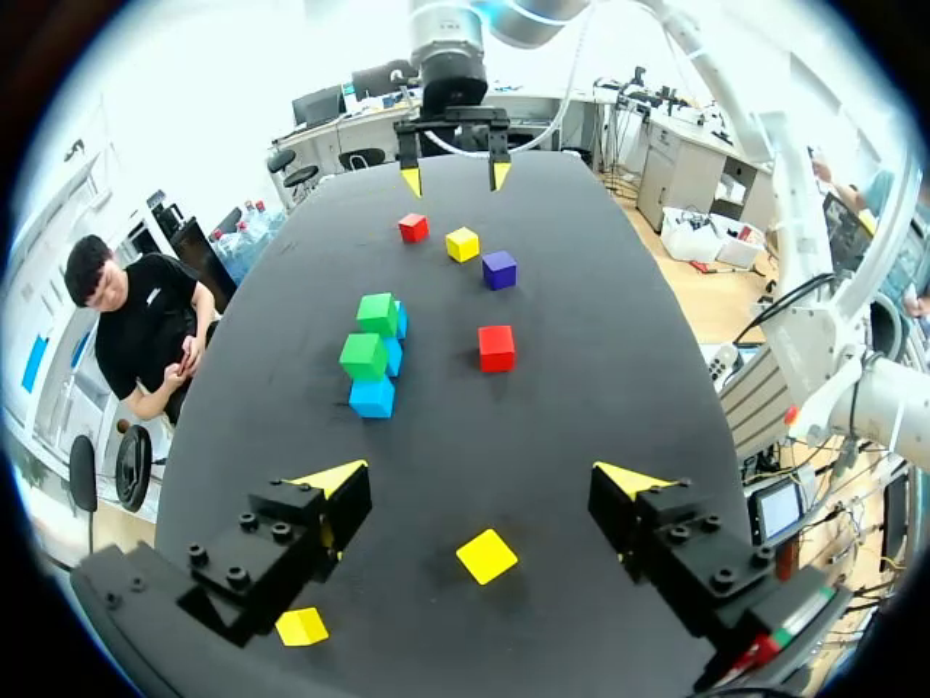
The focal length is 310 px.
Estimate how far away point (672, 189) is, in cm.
142.6
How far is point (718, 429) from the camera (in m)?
0.230
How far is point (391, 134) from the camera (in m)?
2.337
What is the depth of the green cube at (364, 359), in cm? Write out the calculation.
Actual size ≈ 3.9 cm
Edge pixels: (364, 333), (364, 380)
Size in the image = 380 - 333 = 47 px
Depth = focal length * actual size / size in the image = 310 * 3.9 / 47 = 25.7 cm
